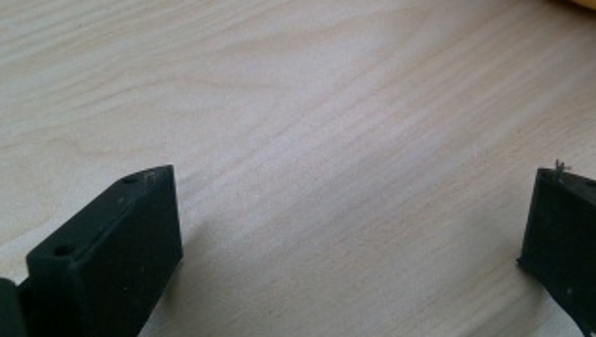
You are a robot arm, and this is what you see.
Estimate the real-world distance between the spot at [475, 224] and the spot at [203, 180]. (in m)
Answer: 0.074 m.
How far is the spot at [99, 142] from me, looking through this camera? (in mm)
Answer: 120 mm.
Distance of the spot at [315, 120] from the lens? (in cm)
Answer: 12.0 cm.
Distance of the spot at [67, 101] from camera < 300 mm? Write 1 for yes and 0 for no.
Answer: 1
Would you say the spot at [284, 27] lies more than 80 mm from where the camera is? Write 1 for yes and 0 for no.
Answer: 1
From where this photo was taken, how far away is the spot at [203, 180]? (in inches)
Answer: 4.5 in.
